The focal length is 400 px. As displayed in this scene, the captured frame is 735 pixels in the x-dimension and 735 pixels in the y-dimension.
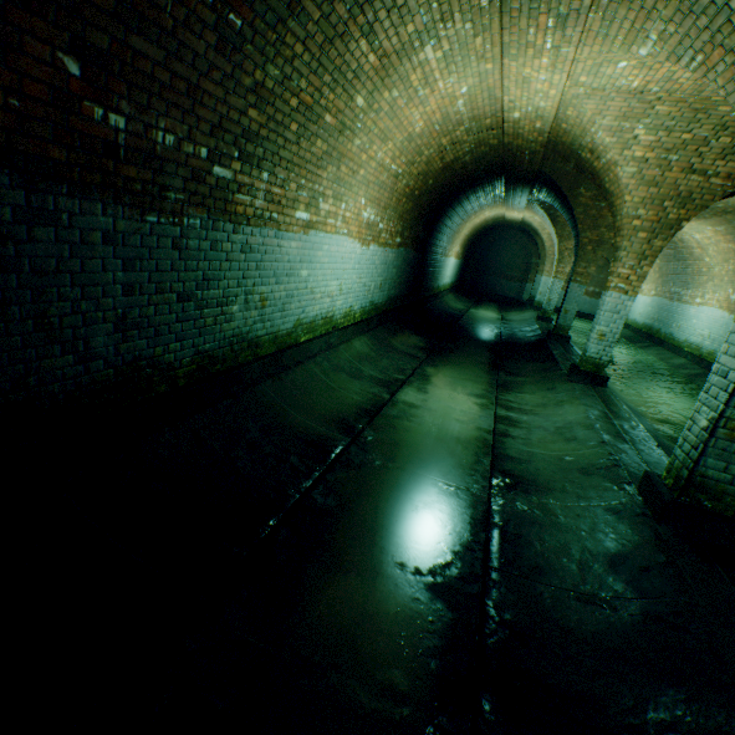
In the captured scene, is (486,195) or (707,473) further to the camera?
(486,195)

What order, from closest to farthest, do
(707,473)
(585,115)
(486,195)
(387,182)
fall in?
1. (707,473)
2. (585,115)
3. (387,182)
4. (486,195)

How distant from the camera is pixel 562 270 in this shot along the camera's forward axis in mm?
16688

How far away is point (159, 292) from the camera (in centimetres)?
331

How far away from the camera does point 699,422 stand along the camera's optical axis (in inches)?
140

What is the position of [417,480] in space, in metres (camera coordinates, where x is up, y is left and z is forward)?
(-1.25, -0.54, 4.37)

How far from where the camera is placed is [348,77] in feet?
14.5

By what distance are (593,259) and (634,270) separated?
4.97 m

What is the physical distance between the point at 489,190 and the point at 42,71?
13873mm

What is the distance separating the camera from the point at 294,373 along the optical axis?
5575 millimetres

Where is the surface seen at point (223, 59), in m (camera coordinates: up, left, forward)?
(2.35, 1.10, 3.08)

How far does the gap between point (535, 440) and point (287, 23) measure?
5.39m

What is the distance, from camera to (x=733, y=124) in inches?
220

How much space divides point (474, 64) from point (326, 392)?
15.7 ft

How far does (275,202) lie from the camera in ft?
14.7

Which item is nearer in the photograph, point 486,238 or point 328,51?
point 328,51

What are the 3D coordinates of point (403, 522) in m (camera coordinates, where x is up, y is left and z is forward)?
(-1.44, -0.33, 3.64)

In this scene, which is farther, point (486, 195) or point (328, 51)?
point (486, 195)

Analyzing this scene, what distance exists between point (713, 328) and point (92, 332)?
56.5ft

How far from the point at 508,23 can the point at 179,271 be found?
4232 millimetres

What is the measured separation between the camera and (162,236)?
3177 mm

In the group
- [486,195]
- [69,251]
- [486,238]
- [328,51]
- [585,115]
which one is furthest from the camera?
[486,238]

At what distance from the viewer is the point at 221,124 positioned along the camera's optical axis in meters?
3.38
